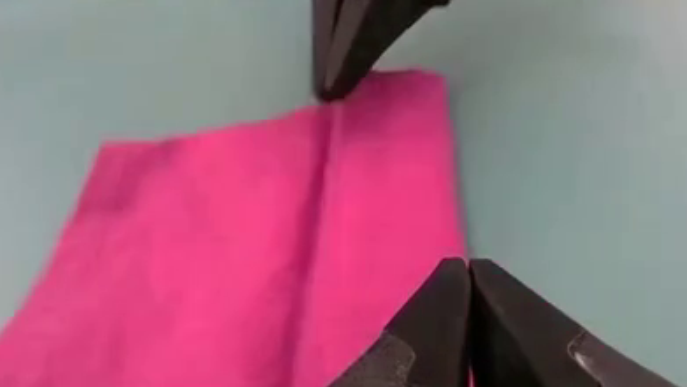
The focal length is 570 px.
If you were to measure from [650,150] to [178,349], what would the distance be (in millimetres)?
192

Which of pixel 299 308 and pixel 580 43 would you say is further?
pixel 580 43

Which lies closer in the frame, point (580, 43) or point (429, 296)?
point (429, 296)

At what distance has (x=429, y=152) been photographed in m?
0.24

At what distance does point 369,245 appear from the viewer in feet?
0.70

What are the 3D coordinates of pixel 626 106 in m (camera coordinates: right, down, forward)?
(0.124, -0.038, 0.237)

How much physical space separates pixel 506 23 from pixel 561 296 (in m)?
0.20

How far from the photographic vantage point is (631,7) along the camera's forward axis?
0.954 ft

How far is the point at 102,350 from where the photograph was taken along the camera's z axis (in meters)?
0.21

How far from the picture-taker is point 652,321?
6.34 inches

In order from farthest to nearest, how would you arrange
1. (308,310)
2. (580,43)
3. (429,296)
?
1. (580,43)
2. (308,310)
3. (429,296)

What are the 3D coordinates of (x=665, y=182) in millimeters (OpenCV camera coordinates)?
(120, -4, 199)

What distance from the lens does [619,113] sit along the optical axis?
0.23 metres

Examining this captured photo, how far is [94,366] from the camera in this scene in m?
0.21

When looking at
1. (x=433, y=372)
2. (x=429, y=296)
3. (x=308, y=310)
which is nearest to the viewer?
(x=433, y=372)

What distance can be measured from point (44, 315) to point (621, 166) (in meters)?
0.24

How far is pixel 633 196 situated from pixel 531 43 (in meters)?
0.13

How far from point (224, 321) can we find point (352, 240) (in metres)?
0.05

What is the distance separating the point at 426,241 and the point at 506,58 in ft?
0.45

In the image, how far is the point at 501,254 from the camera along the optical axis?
0.20 metres

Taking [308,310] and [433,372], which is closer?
[433,372]

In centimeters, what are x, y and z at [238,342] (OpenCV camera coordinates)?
(-3.5, 5.0, 19.7)

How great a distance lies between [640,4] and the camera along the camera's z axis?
290 millimetres
